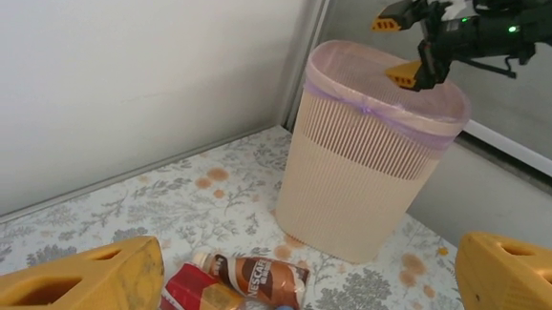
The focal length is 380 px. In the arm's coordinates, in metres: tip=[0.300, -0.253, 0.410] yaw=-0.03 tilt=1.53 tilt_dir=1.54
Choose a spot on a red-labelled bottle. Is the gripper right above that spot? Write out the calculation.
Red-labelled bottle: at (201, 304)
Spot straight below the gripper: below the image
Error right in the image ≈ -0.038 m
Error up in the image ≈ 0.220 m
Image right, in the arm's axes = (cos(yaw), sin(yaw)) = (cos(-0.03), sin(-0.03)) = (1.000, -0.030)
Image up, in the arm's axes = (-sin(yaw), cos(yaw)) = (0.030, 1.000)
Move = error right × image right + error up × image up = -0.038 × (1.000, -0.030) + 0.220 × (0.030, 1.000) = (-0.031, 0.221) m
Target = tip + move = (0.300, -0.253) + (-0.031, 0.221) = (0.269, -0.032) m
Distance to move = √((-0.031)² + 0.221²) = 0.223 m
Lined up (within 0.02 m)? 0.223 ≥ 0.02, so no
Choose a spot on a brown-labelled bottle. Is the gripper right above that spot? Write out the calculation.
Brown-labelled bottle: at (259, 276)
Spot straight below the gripper: below the image
Error right in the image ≈ 0.026 m
Error up in the image ≈ 0.276 m
Image right, in the arm's axes = (cos(yaw), sin(yaw)) = (cos(-0.03), sin(-0.03)) = (1.000, -0.030)
Image up, in the arm's axes = (-sin(yaw), cos(yaw)) = (0.030, 1.000)
Move = error right × image right + error up × image up = 0.026 × (1.000, -0.030) + 0.276 × (0.030, 1.000) = (0.034, 0.275) m
Target = tip + move = (0.300, -0.253) + (0.034, 0.275) = (0.334, 0.022) m
Distance to move = √(0.034² + 0.275²) = 0.277 m
Lined up (within 0.02 m)? 0.277 ≥ 0.02, so no
